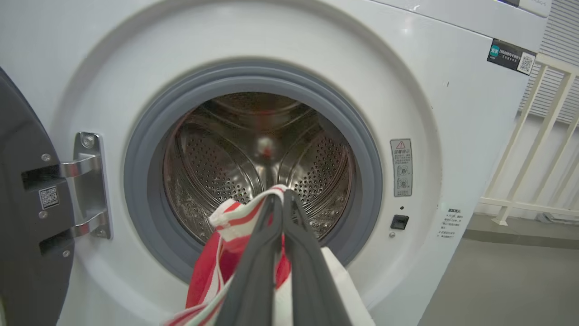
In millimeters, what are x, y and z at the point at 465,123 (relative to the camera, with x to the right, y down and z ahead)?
(204, -42, 249)

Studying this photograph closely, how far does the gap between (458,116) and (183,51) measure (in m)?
0.303

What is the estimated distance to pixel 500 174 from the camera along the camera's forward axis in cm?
119.5

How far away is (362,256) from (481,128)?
8.85 inches

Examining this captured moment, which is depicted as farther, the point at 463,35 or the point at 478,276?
the point at 478,276

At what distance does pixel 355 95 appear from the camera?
241mm

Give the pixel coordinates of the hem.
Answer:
[235, 222]

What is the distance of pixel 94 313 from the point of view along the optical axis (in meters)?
0.284

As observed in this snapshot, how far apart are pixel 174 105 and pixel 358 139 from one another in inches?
8.02

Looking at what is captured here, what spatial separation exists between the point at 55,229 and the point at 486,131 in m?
0.477

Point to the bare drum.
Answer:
[226, 154]

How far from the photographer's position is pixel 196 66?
0.215 m

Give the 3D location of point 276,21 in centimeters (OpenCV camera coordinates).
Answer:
(-1.2, -13.4, 21.0)

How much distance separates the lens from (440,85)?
23.3cm

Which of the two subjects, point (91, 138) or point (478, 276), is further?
point (478, 276)

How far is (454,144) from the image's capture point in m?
0.256

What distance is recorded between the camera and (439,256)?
309 mm

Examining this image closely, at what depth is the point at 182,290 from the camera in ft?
1.010

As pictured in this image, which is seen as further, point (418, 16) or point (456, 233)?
point (456, 233)

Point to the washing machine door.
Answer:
[22, 235]
